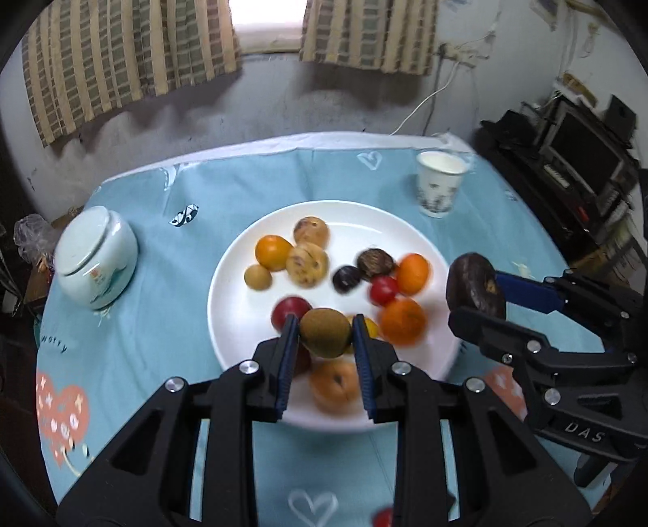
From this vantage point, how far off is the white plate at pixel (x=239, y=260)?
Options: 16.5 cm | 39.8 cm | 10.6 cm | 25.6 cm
25.6 cm
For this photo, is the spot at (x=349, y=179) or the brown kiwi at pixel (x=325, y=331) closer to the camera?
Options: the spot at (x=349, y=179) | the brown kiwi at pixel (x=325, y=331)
the brown kiwi at pixel (x=325, y=331)
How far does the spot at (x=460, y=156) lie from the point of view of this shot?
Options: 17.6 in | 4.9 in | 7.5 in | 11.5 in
17.6 in
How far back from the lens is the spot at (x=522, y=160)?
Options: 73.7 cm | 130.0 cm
73.7 cm
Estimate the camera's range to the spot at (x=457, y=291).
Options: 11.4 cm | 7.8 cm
11.4 cm
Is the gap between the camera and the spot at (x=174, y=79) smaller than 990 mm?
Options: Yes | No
Yes
